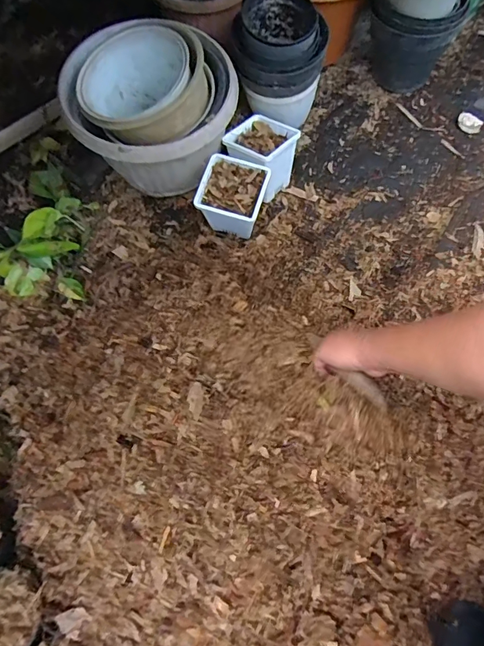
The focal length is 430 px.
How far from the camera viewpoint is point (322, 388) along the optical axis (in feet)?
1.90

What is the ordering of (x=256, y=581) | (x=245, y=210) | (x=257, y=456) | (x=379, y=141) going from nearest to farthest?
(x=256, y=581) < (x=257, y=456) < (x=245, y=210) < (x=379, y=141)

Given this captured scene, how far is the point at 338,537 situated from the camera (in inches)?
21.51

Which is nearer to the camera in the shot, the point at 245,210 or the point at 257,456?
the point at 257,456

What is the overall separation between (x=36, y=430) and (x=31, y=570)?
166 mm

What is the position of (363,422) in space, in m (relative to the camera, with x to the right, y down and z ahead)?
(0.155, 0.124, 0.553)

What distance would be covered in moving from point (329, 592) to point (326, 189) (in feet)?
2.18

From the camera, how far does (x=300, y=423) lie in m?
0.58

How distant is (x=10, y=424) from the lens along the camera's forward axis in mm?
682

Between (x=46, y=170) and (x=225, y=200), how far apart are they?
382 millimetres

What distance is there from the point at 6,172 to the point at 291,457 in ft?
2.52

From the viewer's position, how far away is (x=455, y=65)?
2.974 ft

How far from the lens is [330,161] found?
85.4 centimetres

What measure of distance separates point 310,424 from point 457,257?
1.391 ft

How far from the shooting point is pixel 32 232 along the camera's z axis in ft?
2.57

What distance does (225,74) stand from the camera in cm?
67.3

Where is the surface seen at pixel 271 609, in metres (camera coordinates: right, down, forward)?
(0.035, 0.306, 0.505)

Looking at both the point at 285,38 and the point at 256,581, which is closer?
the point at 256,581

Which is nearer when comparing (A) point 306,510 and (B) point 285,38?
(A) point 306,510

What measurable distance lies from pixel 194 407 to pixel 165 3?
28.26 inches

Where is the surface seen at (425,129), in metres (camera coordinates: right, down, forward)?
(0.395, -0.417, 0.854)

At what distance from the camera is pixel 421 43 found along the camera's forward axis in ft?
2.42

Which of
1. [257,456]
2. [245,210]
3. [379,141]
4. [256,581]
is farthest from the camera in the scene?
[379,141]
